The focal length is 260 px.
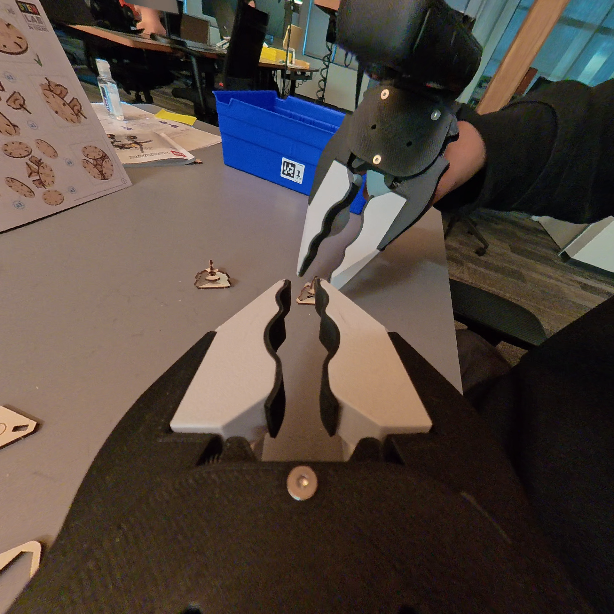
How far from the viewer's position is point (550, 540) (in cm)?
14.4

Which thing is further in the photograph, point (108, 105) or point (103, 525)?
point (108, 105)

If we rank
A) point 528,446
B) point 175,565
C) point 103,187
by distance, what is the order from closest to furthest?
1. point 175,565
2. point 528,446
3. point 103,187

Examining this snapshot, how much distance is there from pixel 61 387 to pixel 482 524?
216 millimetres

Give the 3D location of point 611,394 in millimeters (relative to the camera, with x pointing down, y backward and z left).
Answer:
(57, -169, -199)

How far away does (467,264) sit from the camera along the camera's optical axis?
197.5 centimetres

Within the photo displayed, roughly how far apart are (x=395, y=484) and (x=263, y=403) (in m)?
0.036

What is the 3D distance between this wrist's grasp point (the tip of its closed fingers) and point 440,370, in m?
0.164

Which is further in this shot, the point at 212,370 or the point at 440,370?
the point at 440,370

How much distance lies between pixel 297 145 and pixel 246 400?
1.395 feet

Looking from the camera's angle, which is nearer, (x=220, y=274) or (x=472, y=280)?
(x=220, y=274)

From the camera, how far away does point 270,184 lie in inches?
17.74

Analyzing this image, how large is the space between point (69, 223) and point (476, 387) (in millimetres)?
460

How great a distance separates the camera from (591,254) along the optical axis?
2.359 meters

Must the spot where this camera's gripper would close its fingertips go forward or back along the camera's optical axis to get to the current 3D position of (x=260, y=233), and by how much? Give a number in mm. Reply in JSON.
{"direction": "forward", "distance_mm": 181}

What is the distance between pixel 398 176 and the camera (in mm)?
186

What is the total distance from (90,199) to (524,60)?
2.923 meters

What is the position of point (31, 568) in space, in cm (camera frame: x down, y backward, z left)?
(10.8, -10.7, 11.4)

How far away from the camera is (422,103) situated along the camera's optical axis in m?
0.170

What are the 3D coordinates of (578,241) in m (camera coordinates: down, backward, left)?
(-0.610, -2.401, -2.529)

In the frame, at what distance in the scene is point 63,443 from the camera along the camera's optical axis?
0.141 meters

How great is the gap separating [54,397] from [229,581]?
183 mm

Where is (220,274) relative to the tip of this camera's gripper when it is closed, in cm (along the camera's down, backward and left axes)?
(-1.6, -8.9, 8.1)

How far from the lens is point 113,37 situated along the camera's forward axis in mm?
1510

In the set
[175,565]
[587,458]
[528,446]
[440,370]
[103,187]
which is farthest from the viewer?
[103,187]

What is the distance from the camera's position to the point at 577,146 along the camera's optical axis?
22.9cm

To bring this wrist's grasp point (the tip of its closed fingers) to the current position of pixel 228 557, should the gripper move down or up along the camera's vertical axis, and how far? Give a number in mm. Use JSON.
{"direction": "down", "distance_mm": 55}
